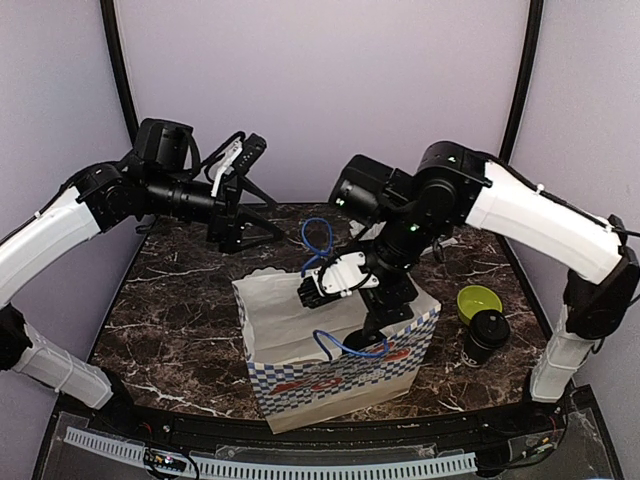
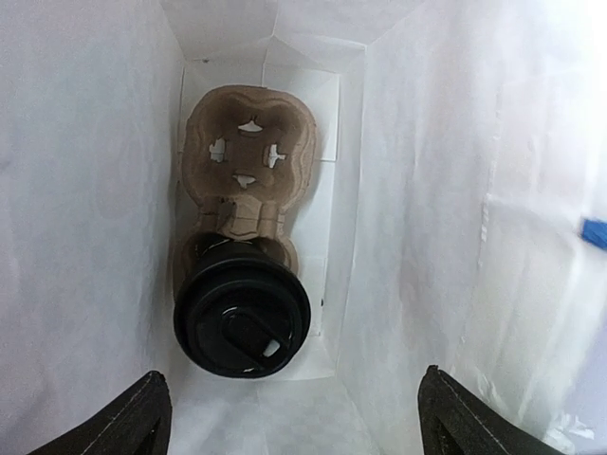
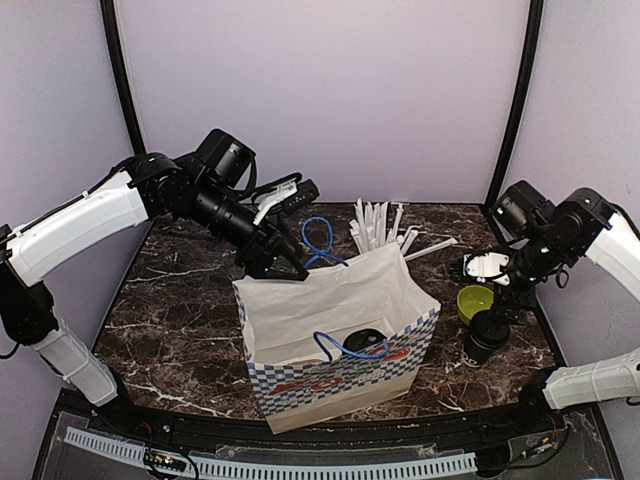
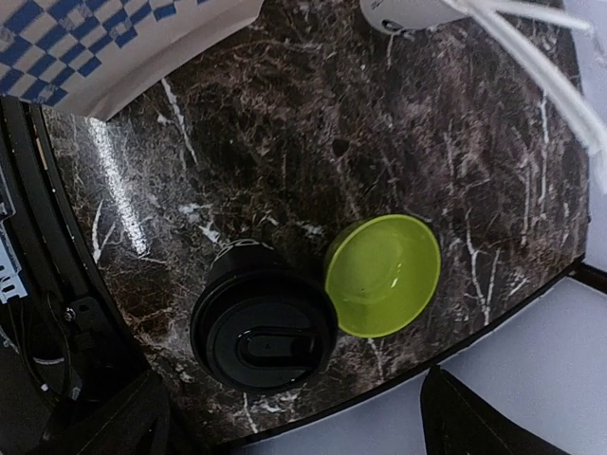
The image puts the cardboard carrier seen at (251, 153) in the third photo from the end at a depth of 0.27 meters.
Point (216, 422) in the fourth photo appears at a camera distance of 0.32 meters.
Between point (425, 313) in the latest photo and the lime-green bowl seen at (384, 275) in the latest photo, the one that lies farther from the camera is point (425, 313) in the latest photo.
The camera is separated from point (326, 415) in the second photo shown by 0.21 meters.
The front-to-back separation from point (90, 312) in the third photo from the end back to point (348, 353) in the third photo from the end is 0.13 meters.
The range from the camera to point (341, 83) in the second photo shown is 0.29 meters.
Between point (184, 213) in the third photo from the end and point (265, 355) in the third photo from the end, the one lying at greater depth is point (184, 213) in the third photo from the end.
